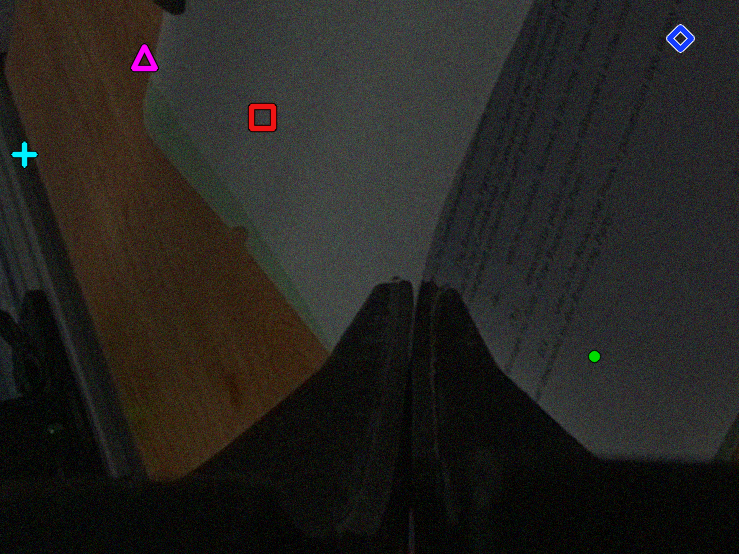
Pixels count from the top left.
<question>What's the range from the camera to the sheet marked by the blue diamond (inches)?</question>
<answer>7.8</answer>
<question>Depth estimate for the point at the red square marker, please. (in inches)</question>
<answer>14.0</answer>
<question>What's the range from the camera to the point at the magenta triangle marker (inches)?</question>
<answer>17.5</answer>
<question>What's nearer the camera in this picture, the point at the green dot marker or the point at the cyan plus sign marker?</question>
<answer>point at the green dot marker</answer>
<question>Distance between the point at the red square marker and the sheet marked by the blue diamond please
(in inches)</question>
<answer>7.5</answer>
